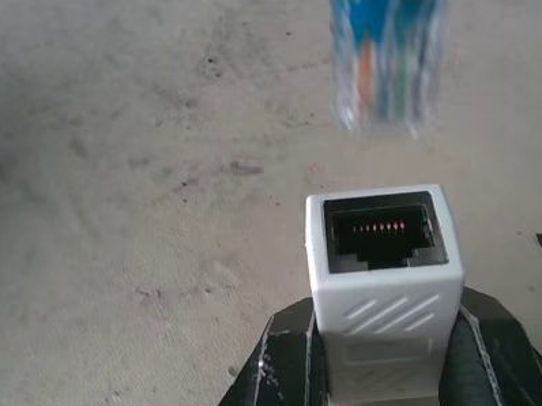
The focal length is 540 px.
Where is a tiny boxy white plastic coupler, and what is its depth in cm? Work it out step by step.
Position in the image: (383, 292)
Opposite edges: (313, 301), (464, 286)
Size in pixels = √((464 − 313)² + (301 − 286)²) = 152 px
Real size ≈ 2.1 cm
Depth = focal length × real size / size in pixels = 540 × 2.1 / 152 = 7.5 cm
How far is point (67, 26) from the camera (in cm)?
16.3
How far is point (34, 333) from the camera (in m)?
0.111
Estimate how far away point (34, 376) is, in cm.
10.6
